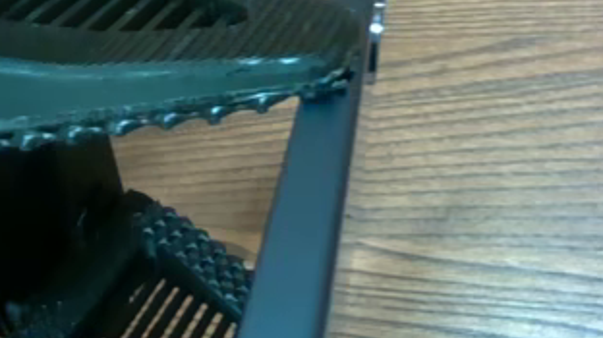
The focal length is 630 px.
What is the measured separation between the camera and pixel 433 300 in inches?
10.86

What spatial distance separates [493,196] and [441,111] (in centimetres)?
5.5

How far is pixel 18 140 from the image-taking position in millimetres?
85

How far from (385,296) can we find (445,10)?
170 mm

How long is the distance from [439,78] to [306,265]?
0.915ft

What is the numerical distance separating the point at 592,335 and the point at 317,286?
223mm

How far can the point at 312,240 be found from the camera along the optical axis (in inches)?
2.87

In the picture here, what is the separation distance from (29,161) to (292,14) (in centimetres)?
8.4

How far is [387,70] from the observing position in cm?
34.5

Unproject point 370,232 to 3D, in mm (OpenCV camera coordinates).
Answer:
(32, 30, 300)

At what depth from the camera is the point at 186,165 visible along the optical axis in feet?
1.135

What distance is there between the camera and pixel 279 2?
90 mm

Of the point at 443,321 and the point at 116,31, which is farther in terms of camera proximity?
the point at 443,321

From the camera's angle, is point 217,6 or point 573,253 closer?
point 217,6

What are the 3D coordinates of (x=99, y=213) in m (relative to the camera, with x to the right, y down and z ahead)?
(-0.054, 0.012, 0.168)

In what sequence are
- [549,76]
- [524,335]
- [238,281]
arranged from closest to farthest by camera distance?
[238,281] < [524,335] < [549,76]

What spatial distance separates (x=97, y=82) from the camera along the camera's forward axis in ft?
0.262

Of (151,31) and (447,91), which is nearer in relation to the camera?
(151,31)

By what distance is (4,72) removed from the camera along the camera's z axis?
78 mm

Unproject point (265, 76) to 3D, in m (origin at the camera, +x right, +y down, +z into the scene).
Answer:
(-0.005, -0.012, 0.082)

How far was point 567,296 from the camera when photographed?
263mm

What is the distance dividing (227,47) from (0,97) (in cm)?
3.0

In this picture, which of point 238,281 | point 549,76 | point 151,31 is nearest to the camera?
point 151,31
